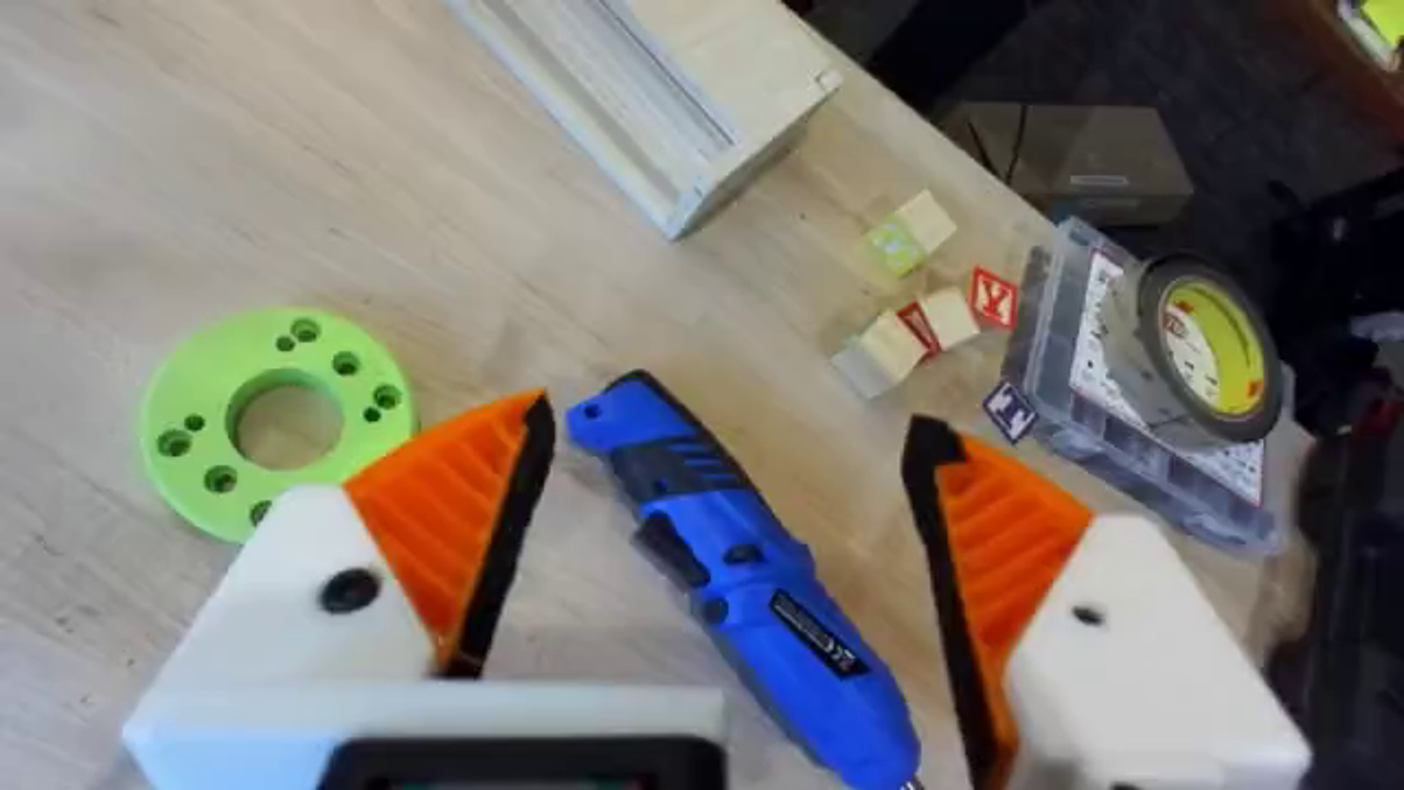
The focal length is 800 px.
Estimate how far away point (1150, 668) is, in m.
0.11
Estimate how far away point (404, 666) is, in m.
0.10
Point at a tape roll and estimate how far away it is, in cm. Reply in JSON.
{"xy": [1152, 363], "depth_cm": 42.2}
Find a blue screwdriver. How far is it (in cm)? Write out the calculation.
Location: (746, 582)
Opposite edges: (703, 622), (806, 544)
Span in pixels = √((806 - 703)² + (622 - 544)²) = 129 px
Actual span ≈ 5.3 cm
Distance from the camera = focal length · actual span / span in pixels = 800 · 5.3 / 129 = 32.9 cm
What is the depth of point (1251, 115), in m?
2.35
